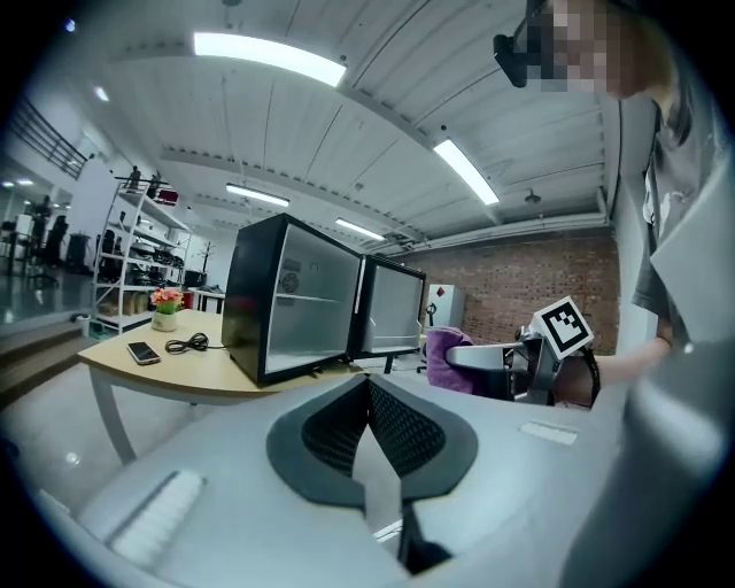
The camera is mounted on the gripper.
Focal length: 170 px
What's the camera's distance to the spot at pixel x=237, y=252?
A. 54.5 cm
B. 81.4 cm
A. 54.5 cm

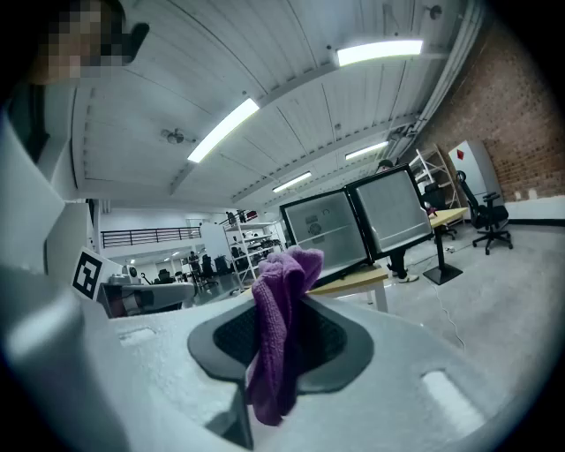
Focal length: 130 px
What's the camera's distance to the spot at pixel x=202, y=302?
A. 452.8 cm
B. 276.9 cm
B. 276.9 cm

